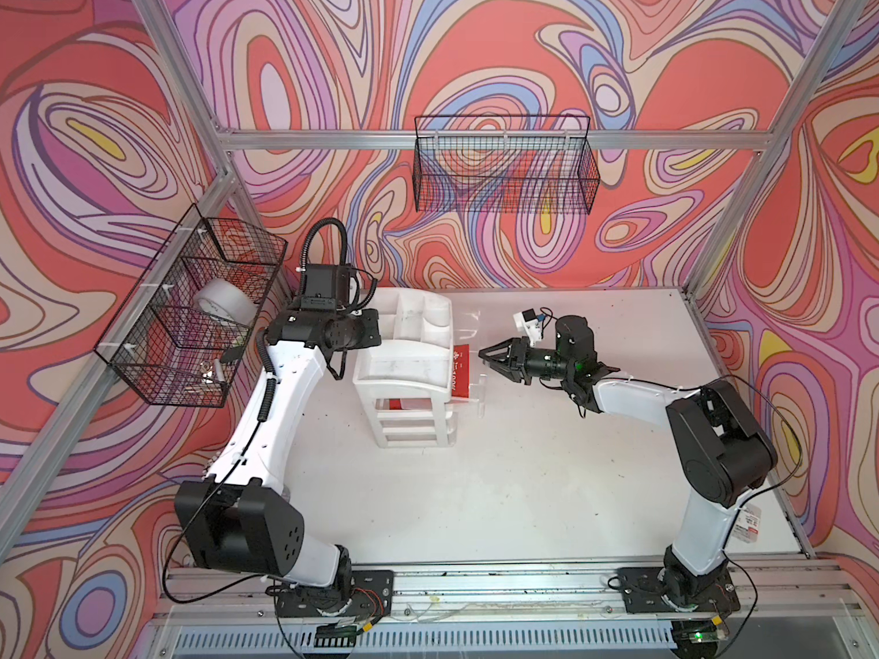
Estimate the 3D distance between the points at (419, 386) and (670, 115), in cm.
78.2
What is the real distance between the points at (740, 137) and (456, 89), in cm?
62.5
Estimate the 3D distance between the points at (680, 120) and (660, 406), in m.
0.68
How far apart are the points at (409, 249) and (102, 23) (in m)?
0.69
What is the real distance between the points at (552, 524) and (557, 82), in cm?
88.5
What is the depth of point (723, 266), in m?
1.12
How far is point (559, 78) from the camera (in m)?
0.85
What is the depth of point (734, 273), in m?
1.08
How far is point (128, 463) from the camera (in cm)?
69.2
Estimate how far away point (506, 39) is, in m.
0.80
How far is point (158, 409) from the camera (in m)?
0.76
